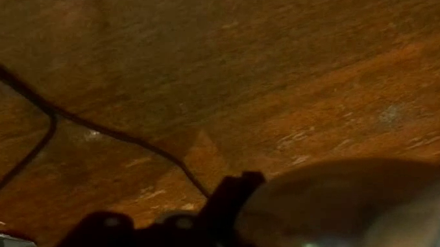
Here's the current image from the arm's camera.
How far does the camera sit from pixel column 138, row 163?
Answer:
Maybe 36.8 centimeters.
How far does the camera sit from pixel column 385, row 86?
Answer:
Maybe 41.5 centimeters.
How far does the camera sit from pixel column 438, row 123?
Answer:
Maybe 45.9 centimeters.
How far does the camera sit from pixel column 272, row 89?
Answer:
Maybe 37.8 centimeters.
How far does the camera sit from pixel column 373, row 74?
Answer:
Maybe 40.5 centimeters.
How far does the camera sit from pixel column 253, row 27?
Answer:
Maybe 34.7 centimeters.
